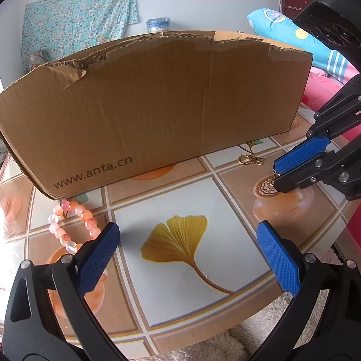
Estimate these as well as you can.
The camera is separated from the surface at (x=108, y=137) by 11.2 centimeters.
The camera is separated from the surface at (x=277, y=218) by 11.8 centimeters.
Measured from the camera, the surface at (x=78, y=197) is 14.0 centimeters away.
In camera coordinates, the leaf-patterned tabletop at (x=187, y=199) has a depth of 13.5 centimeters.
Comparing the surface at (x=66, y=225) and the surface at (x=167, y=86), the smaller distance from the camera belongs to the surface at (x=167, y=86).
